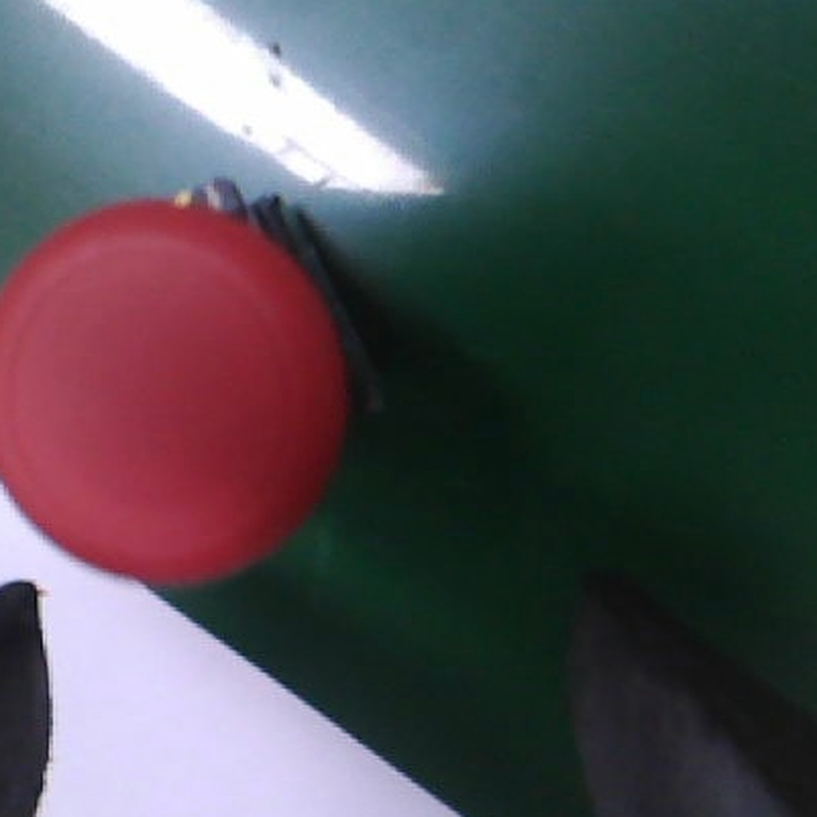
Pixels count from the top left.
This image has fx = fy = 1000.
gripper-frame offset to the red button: 1.8 centimeters left / 3.4 centimeters up / 0.5 centimeters back
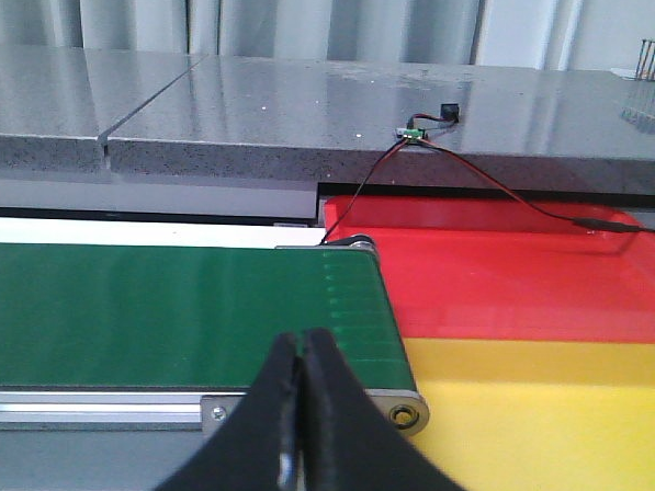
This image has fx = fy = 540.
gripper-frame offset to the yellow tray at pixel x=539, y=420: 14.8 centimeters right / 16.8 centimeters down / 18.6 centimeters forward
